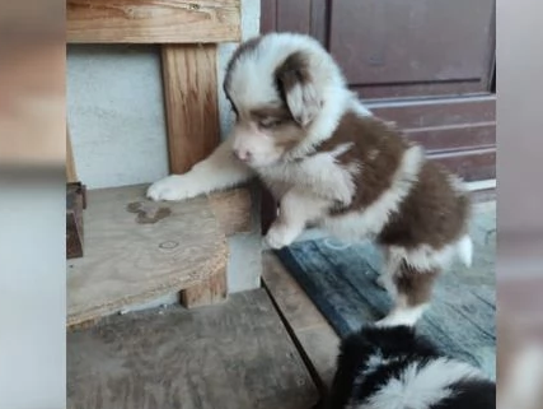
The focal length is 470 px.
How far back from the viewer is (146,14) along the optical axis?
19.9 inches

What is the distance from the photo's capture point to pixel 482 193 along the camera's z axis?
0.61m

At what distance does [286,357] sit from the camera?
1.91 feet

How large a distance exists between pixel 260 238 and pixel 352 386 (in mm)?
316

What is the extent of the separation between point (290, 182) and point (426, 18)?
0.35 meters

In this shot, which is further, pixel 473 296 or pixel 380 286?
pixel 380 286

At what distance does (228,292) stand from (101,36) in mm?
402

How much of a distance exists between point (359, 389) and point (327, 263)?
1.14 feet

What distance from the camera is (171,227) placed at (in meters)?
0.51

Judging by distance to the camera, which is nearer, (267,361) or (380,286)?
(267,361)

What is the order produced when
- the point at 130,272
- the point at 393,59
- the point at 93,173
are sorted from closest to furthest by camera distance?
the point at 130,272
the point at 93,173
the point at 393,59

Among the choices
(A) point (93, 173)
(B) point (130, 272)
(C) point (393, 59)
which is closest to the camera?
(B) point (130, 272)

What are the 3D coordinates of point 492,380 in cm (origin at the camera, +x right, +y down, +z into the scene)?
(14, 11, 30)

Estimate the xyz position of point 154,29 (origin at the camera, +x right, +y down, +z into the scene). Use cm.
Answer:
(-13, -19, 51)

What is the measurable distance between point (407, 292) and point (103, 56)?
1.69ft

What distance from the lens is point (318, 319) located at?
2.24 feet

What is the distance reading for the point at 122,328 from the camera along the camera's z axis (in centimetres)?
51

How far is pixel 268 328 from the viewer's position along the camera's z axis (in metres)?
0.64

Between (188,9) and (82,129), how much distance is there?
203 millimetres

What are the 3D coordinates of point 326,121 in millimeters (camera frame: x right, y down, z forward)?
(76, -115, 649)

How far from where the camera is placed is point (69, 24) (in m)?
0.46

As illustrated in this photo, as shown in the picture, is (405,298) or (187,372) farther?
(405,298)

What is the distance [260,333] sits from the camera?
0.63 meters
